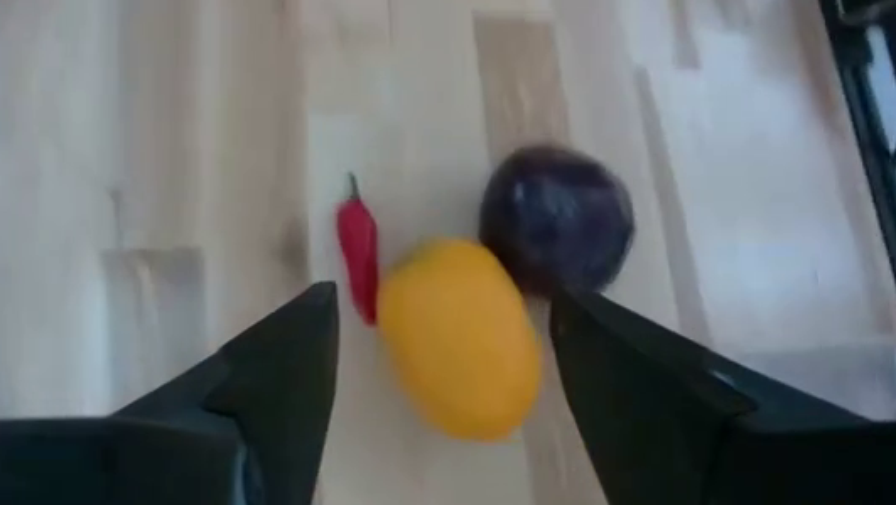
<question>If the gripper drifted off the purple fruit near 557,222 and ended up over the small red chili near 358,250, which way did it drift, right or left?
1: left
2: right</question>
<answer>1</answer>
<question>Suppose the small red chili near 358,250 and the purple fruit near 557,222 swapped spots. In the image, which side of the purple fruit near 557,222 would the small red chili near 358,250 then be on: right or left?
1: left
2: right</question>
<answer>2</answer>
